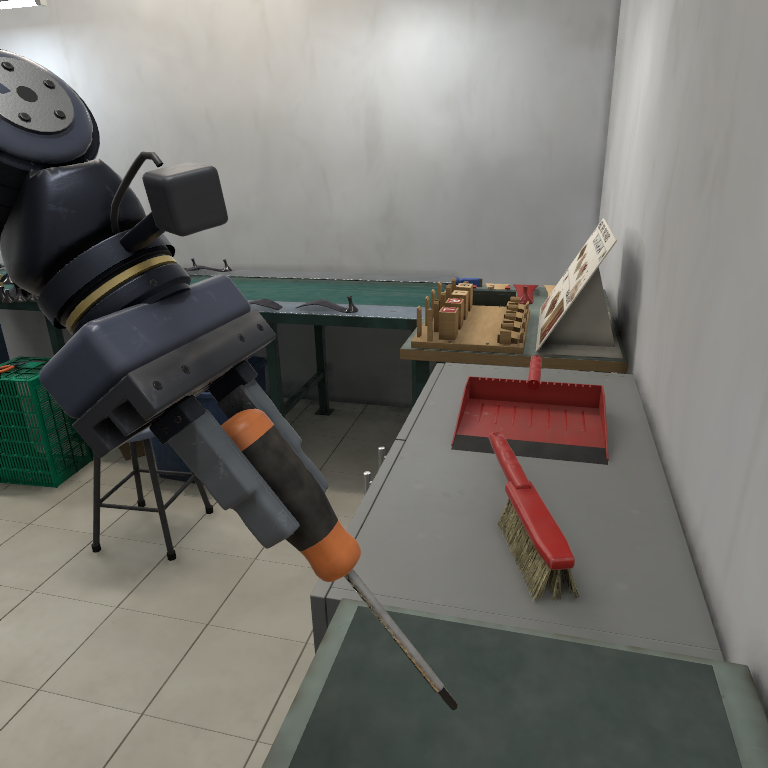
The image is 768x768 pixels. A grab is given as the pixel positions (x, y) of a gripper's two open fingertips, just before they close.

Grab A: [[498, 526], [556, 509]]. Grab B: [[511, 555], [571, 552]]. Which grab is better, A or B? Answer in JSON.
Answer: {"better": "A", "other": "off_balance"}

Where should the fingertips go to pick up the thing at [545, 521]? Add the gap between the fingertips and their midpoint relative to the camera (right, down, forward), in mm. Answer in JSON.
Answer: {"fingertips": [[497, 520], [556, 514]], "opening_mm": 76, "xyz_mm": [174, 163, 745]}

